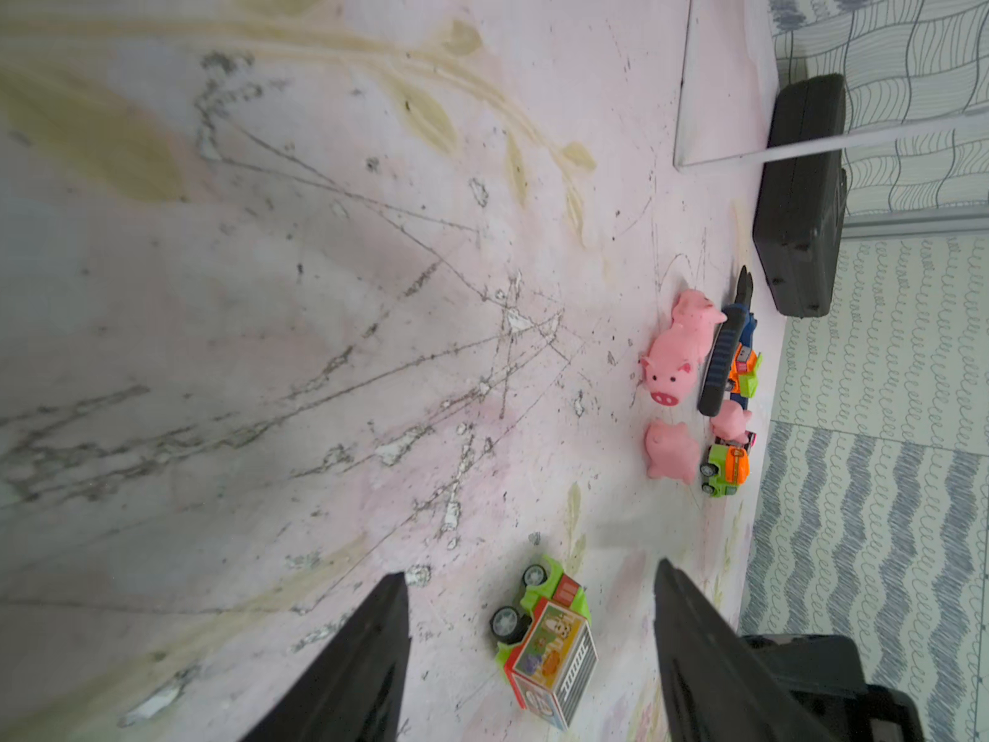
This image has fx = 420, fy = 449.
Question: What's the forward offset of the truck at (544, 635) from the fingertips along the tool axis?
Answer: 0.040 m.

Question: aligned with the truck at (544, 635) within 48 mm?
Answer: No.

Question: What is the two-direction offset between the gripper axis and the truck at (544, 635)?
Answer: 0.004 m to the right and 0.080 m down.

